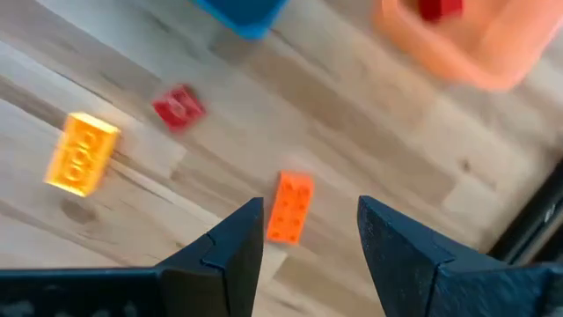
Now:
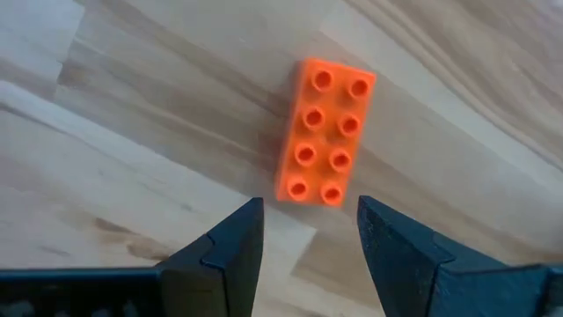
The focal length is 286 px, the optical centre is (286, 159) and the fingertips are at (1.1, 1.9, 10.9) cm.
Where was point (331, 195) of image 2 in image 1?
[291, 238]
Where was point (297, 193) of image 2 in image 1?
[275, 237]
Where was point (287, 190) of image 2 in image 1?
[270, 235]
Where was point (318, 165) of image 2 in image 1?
[286, 224]
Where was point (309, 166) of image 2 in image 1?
[282, 224]
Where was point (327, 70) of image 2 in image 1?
[290, 183]
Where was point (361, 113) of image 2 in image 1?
[307, 202]
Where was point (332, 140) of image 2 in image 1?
[292, 214]
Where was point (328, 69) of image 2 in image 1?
[291, 183]
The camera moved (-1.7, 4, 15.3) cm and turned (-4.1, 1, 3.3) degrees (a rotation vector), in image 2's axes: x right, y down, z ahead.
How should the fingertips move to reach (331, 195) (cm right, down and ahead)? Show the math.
Same point in image 1: (291, 238)
Lens distortion: small
Corrected for the turn = (291, 238) rotated by (4.1, -1, -3.3) degrees = (290, 216)
Shift in x = 290 - 331 = -41 px
Pixels from centre = 290 - 286 = 4 px
Depth = (focal length · move right - pixels from centre · move ahead) / shift = (286 · (-1.7) - 4 · 15.3) / (-41) = (-486.2 - 61.2) / (-41) = -547.4 / (-41) = 13.4 cm
Right of the camera = (x - centre x) · depth / focal length = (331 - 286) · 13.4 / 286 = 2.1 cm
Down from the camera = (y - centre y) · depth / focal length = (195 - 159) · 13.4 / 286 = 1.7 cm
From the fingertips = (right, down, depth) - fingertips = (2.1, 1.7, 13.4) - (1.1, 1.9, 10.9) = (1.0, -0.2, 2.5) cm
Between the fingers? no
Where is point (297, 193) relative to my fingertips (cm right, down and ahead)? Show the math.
Same point in image 1: (275, 237)
Lens distortion: small
Corrected for the turn = (275, 237) rotated by (4.1, -1, -3.3) degrees = (274, 216)
Shift in x = 274 - 297 = -23 px
Pixels from centre = 274 - 286 = -12 px
Depth = (focal length · move right - pixels from centre · move ahead) / shift = (286 · (-1.7) - (-12) · 15.3) / (-23) = (-486.2 - (-183.6)) / (-23) = -302.6 / (-23) = 13.2 cm
Right of the camera = (x - centre x) · depth / focal length = (297 - 286) · 13.2 / 286 = 0.5 cm
Down from the camera = (y - centre y) · depth / focal length = (193 - 159) · 13.2 / 286 = 1.6 cm
From the fingertips = (right, down, depth) - fingertips = (0.5, 1.6, 13.2) - (1.1, 1.9, 10.9) = (-0.6, -0.3, 2.3) cm
Between the fingers? no
